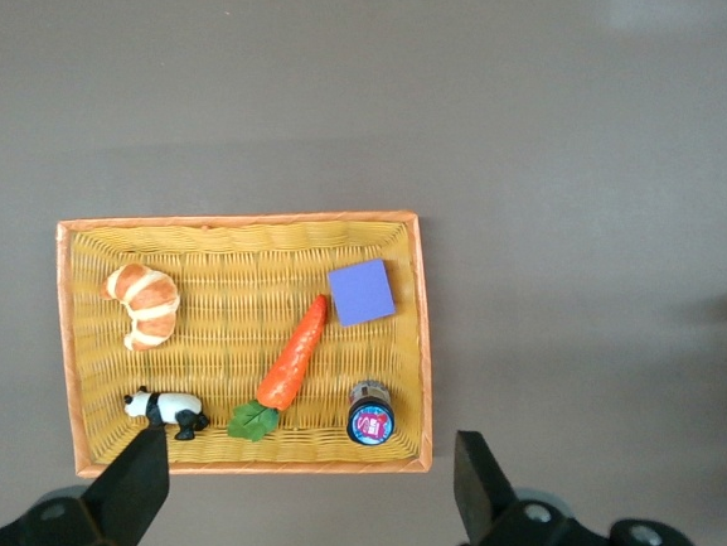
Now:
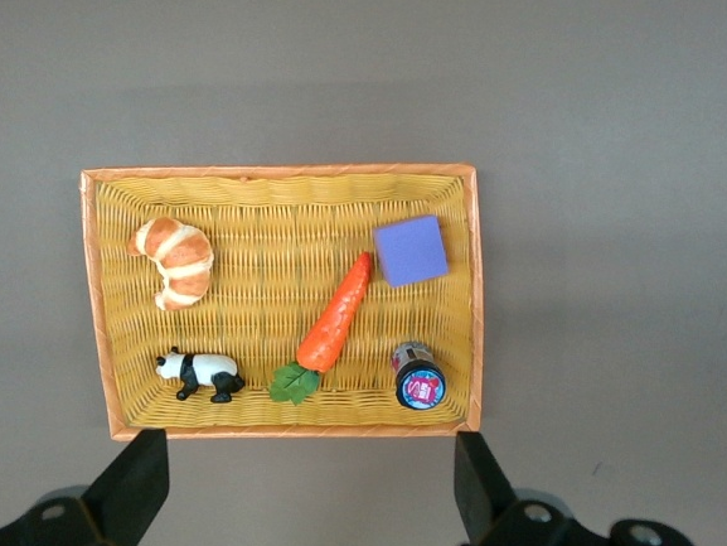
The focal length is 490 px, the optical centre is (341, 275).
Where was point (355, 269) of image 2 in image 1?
[312, 310]
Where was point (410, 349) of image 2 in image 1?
[365, 387]
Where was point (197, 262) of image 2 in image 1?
[162, 305]
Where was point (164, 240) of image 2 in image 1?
[132, 284]
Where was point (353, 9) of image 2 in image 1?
[309, 76]
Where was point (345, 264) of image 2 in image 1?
[304, 306]
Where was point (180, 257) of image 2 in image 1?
[146, 300]
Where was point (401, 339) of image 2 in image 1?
[358, 378]
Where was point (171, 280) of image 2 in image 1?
[139, 322]
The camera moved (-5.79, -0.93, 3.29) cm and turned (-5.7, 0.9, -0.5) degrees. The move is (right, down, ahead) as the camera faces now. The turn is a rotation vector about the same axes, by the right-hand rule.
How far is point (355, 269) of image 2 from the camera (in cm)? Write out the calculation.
In image 1: (312, 310)
Lens distortion: small
Corrected for the turn = (312, 310) rotated by (5.7, -0.9, 0.5) degrees = (304, 261)
Shift in x = 304 − 355 = -51 px
Pixels from centre = 304 − 341 = -37 px
Depth = (focal length × move right − pixels from centre × move ahead) / shift = (490 × (-5.79) − (-37) × 3.29) / (-51) = (-2837.1 − (-121.73)) / (-51) = -2715.37 / (-51) = 53.2 cm
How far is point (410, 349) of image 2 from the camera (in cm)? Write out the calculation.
In image 1: (365, 387)
Lens distortion: small
Corrected for the turn = (365, 387) rotated by (5.7, -0.9, 0.5) degrees = (356, 337)
Shift in x = 356 − 410 = -54 px
Pixels from centre = 356 − 341 = 15 px
Depth = (focal length × move right − pixels from centre × move ahead) / shift = (490 × (-5.79) − 15 × 3.29) / (-54) = (-2837.1 − 49.35) / (-54) = -2886.45 / (-54) = 53.5 cm
